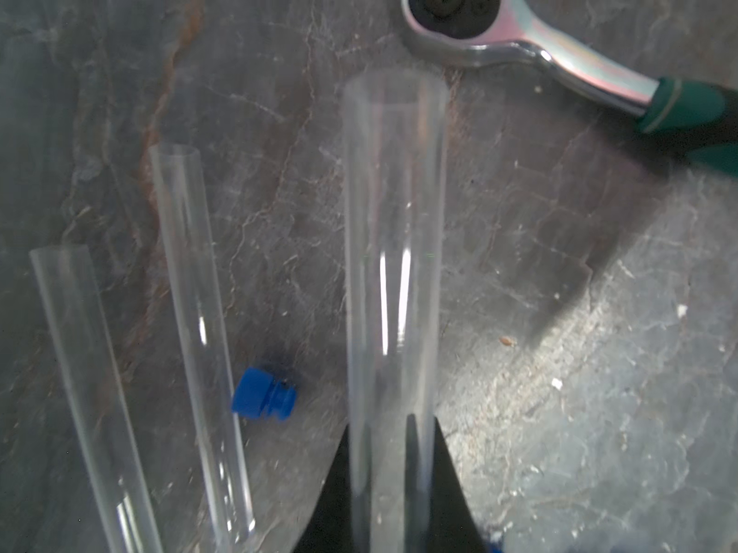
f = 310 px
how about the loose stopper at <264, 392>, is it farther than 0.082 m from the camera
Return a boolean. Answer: True
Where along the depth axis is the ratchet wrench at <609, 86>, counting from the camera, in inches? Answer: About 3.9 in.
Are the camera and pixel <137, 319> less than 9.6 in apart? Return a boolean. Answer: True
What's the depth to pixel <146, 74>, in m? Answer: About 0.119 m.
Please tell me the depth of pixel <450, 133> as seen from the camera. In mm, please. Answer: About 111 mm.
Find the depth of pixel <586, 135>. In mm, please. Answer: About 107 mm.
